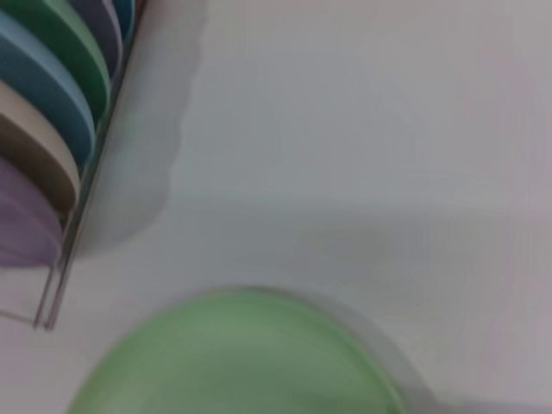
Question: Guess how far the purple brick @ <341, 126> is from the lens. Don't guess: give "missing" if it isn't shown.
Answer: missing

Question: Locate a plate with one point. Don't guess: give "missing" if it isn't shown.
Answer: <241, 359>

